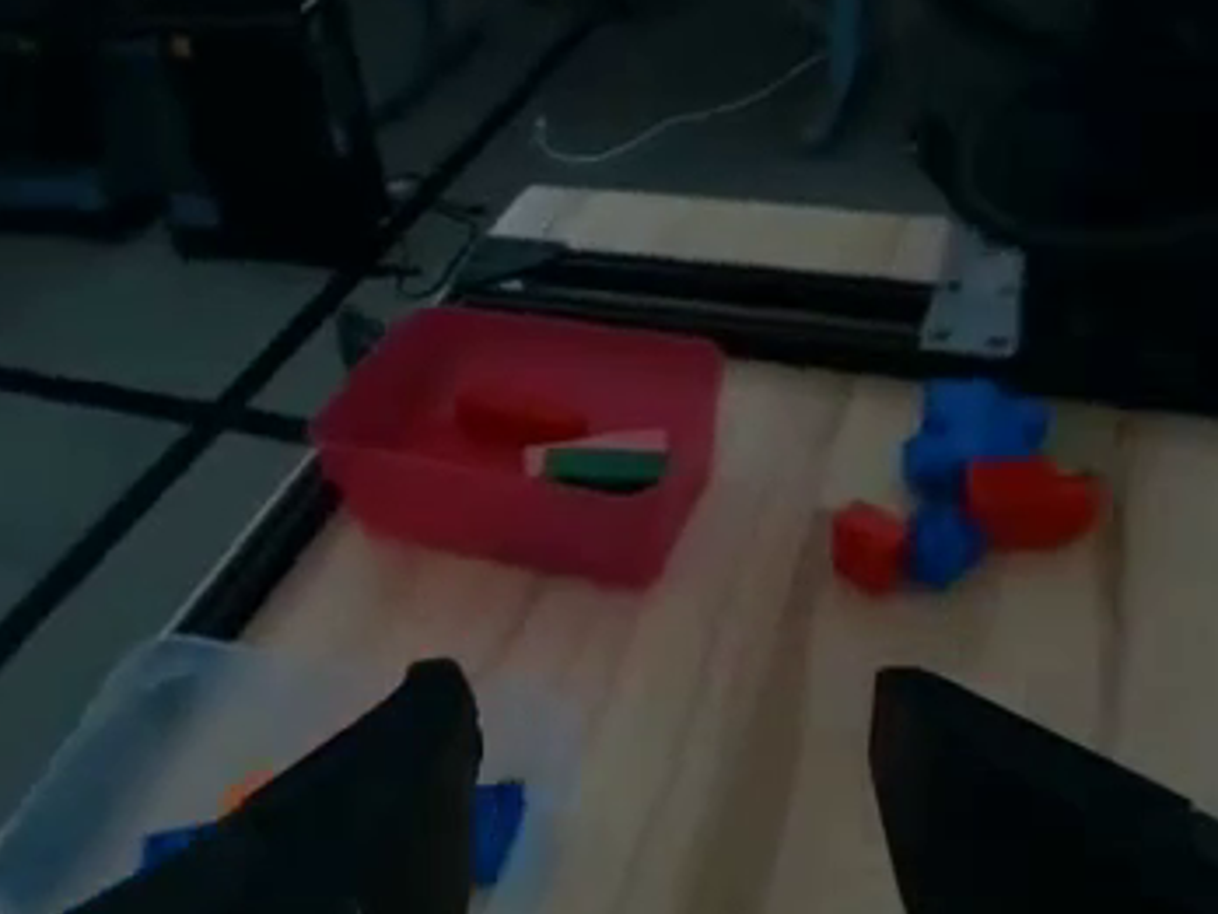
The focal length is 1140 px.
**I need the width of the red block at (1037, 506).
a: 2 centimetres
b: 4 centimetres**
b

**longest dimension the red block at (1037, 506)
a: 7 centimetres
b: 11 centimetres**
a

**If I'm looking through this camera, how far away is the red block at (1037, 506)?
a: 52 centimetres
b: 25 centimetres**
a

